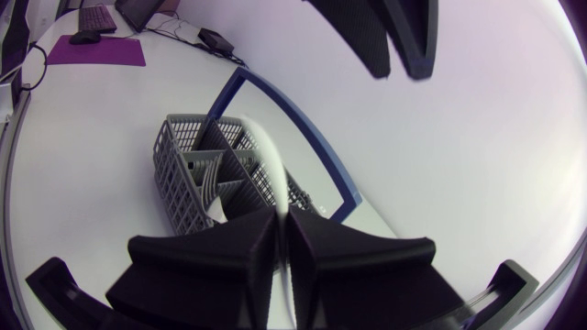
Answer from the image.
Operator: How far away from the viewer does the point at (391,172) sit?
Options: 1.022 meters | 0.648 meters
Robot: 0.648 meters
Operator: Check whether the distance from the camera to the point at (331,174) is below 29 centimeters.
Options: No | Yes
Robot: Yes
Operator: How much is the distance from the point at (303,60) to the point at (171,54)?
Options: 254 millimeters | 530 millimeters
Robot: 530 millimeters
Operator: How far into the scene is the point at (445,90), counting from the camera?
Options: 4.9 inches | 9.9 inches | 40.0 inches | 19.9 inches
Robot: 19.9 inches
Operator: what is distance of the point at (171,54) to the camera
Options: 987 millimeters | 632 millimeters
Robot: 632 millimeters
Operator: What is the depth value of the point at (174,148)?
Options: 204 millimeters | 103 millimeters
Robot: 204 millimeters
